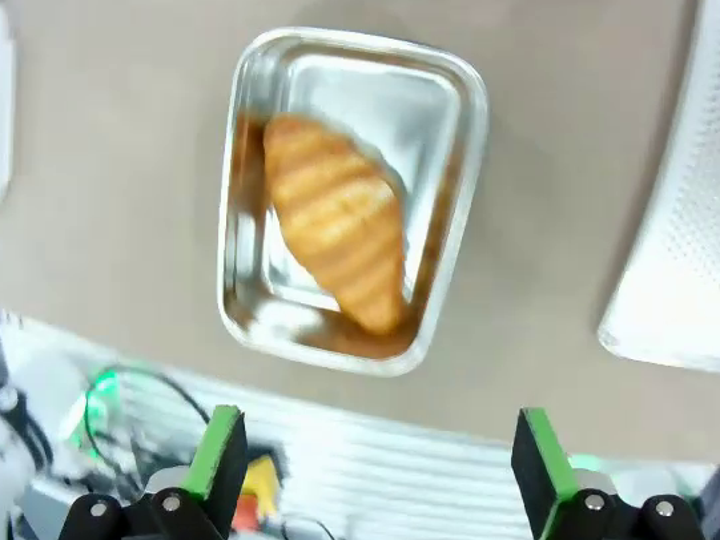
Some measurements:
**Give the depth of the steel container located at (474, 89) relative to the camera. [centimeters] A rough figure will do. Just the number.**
21

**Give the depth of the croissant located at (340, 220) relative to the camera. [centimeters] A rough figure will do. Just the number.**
26

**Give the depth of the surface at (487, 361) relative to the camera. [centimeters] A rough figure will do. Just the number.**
34

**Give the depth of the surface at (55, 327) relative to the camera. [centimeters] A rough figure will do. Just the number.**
40

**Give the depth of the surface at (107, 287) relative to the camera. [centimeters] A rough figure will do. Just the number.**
37

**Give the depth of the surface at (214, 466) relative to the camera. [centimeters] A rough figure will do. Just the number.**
11

